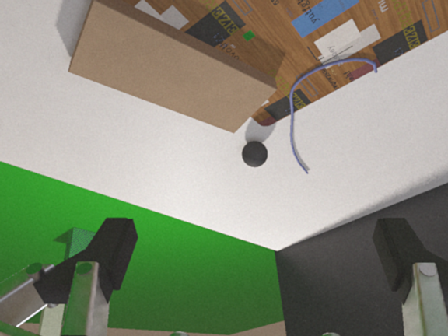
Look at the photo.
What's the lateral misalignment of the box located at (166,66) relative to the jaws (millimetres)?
Probably 100 mm to the left.
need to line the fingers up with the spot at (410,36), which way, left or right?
Right, no doubt.
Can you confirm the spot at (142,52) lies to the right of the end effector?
no
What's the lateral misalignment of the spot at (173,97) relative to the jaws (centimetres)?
10.1 cm to the left or so.
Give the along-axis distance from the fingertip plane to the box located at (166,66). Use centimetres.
Roughly 31.4 cm ahead of the tips.
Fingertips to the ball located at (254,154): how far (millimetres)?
It measures 429 mm.
